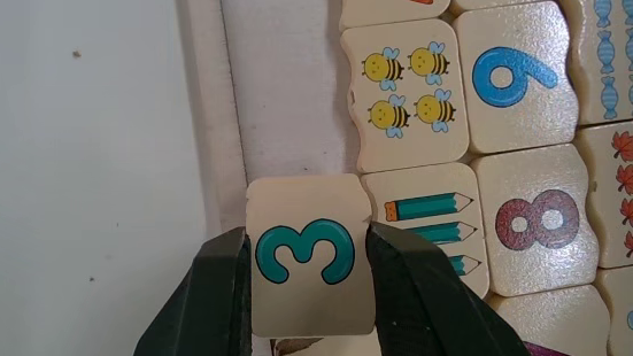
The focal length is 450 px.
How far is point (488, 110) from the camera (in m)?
0.109
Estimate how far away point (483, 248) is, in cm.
10.9
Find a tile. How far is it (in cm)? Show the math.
Location: (539, 238)
Endpoints: (526, 150), (548, 288)
Span in pixels = √((548 - 526)² + (288 - 150)²) = 140 px
Physical span ≈ 3.4 cm
Distance from the camera = focal length · physical span / span in pixels = 450 · 3.4 / 140 = 10.9 cm
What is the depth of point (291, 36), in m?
0.111
